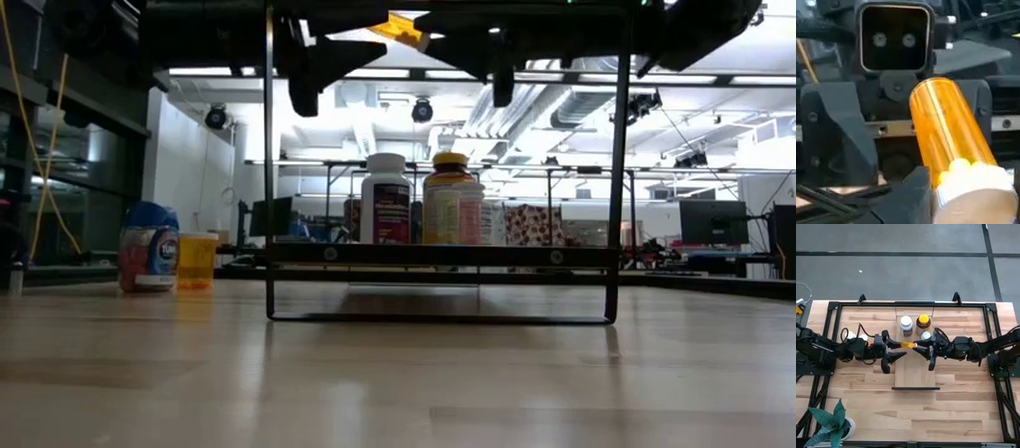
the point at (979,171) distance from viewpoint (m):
0.10
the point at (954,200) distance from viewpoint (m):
0.09
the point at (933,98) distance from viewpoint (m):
0.14
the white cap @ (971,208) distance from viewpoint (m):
0.10
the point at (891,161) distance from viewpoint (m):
0.19
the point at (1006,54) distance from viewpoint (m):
0.91
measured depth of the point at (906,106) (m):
0.20
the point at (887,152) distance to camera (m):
0.19
